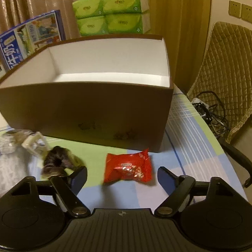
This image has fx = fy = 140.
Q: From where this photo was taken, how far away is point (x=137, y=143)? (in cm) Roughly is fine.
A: Around 21 cm.
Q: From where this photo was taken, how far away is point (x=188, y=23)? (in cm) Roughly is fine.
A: Around 59 cm.
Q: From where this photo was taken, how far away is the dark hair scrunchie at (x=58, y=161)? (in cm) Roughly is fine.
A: Around 19 cm.
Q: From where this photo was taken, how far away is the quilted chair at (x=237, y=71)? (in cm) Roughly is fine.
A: Around 48 cm.
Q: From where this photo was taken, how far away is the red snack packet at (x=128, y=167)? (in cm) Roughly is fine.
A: Around 18 cm.
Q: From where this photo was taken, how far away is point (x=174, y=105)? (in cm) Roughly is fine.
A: Around 30 cm.
